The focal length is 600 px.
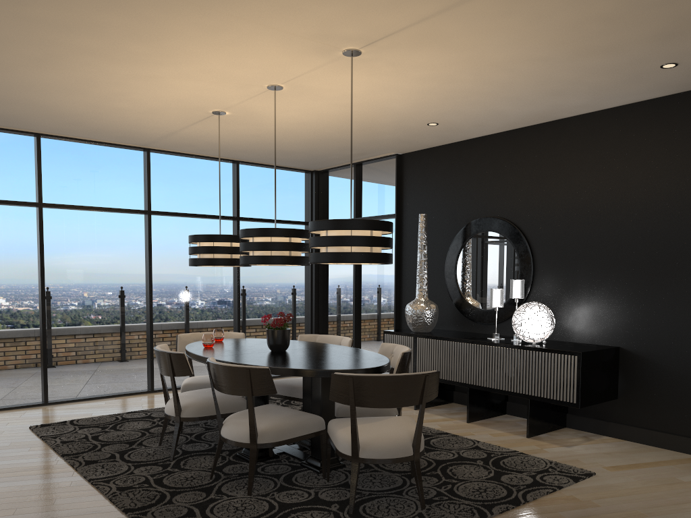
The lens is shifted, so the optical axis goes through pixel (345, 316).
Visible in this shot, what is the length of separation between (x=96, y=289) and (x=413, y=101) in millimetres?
3861

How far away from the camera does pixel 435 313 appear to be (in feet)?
19.8

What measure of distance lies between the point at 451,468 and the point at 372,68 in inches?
109

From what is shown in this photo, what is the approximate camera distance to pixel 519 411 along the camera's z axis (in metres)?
5.68

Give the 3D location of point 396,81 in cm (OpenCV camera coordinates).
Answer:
(37, -169, 427)

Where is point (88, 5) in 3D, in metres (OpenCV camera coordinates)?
(-1.34, -1.61, 3.10)

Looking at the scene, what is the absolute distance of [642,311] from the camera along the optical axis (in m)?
4.78

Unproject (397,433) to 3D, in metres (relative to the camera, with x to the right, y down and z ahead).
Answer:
(0.31, 0.68, 3.48)

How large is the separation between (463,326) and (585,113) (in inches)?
90.6

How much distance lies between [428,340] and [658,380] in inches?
78.6

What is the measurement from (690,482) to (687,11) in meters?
2.84

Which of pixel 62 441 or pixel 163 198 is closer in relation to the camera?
pixel 62 441

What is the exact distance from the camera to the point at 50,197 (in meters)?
6.05

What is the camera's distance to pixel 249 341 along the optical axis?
16.8ft

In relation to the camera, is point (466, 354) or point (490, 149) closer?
point (466, 354)

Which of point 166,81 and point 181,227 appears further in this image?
point 181,227

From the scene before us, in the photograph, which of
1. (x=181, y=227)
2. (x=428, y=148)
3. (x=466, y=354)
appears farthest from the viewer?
(x=181, y=227)

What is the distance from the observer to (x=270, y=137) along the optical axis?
6.06 m

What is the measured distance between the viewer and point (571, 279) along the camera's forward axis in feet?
17.2

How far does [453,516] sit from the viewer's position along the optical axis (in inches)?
130

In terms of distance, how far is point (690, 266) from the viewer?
4.48 m

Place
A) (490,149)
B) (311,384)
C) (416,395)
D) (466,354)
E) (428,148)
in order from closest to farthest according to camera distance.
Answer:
(416,395) → (311,384) → (466,354) → (490,149) → (428,148)

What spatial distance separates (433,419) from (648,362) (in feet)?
6.23
